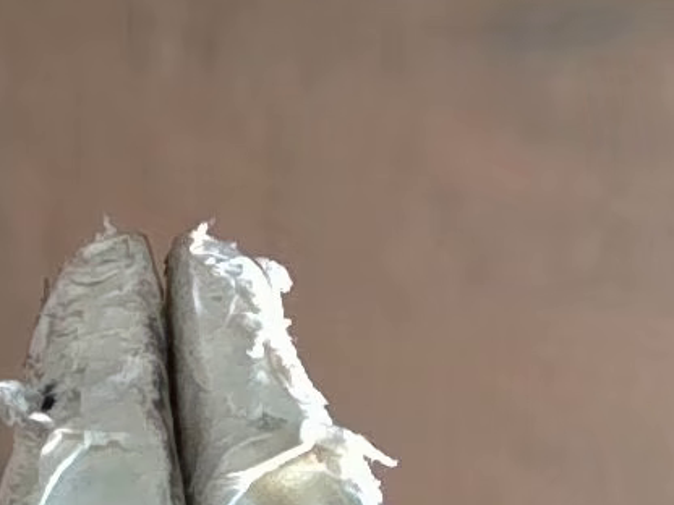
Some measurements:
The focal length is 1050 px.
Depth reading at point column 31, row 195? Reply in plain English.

It's roughly 543 millimeters from the lens.

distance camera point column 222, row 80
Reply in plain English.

About 563 millimeters.

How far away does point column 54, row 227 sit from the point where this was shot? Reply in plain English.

It's roughly 546 millimeters from the lens.

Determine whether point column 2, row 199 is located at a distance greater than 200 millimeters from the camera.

yes

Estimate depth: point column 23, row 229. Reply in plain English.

Estimated at 543 millimeters.

